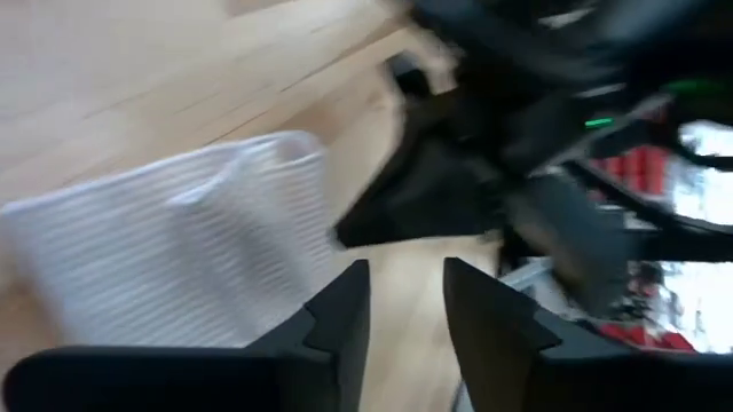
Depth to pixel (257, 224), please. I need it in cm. 19.8cm
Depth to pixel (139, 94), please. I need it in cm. 15.0cm
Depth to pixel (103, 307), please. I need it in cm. 13.6cm
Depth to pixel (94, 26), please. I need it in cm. 13.8cm
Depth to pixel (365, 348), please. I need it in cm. 9.4cm
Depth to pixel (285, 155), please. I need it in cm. 21.7cm
